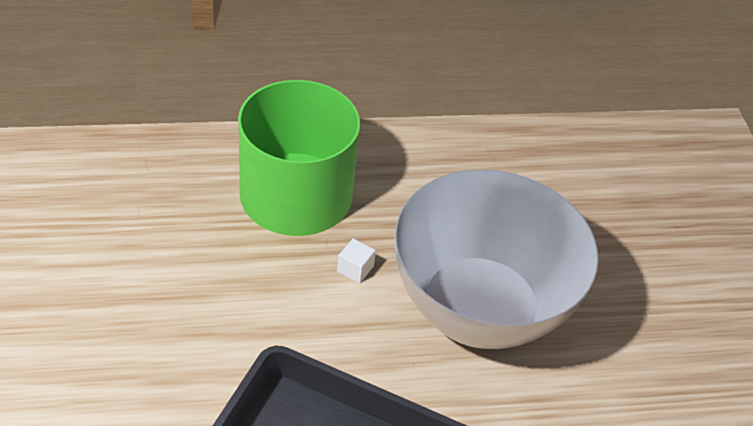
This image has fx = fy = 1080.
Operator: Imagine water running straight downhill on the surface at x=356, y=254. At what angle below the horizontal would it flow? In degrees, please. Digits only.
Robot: 0
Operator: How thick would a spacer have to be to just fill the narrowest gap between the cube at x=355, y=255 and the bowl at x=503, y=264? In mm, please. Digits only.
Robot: 34
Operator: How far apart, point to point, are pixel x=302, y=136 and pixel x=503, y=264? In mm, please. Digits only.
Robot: 224
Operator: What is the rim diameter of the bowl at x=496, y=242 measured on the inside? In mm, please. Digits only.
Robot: 162
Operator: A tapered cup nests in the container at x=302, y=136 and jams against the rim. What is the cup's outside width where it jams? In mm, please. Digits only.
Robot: 100
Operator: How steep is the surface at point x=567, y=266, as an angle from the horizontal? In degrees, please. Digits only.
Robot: 65
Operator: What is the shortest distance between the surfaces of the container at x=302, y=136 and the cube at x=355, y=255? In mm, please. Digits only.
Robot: 36
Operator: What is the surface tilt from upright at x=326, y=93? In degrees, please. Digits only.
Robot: 0
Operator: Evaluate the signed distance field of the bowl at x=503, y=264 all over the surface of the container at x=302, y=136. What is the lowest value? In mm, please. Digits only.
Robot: 69
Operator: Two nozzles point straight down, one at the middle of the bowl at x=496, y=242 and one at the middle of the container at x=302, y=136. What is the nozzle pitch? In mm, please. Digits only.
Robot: 203
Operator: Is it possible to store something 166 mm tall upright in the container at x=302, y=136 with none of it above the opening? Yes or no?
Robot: no
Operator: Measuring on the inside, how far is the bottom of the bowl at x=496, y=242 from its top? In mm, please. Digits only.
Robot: 77
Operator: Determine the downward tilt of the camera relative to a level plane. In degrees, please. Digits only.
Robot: 48
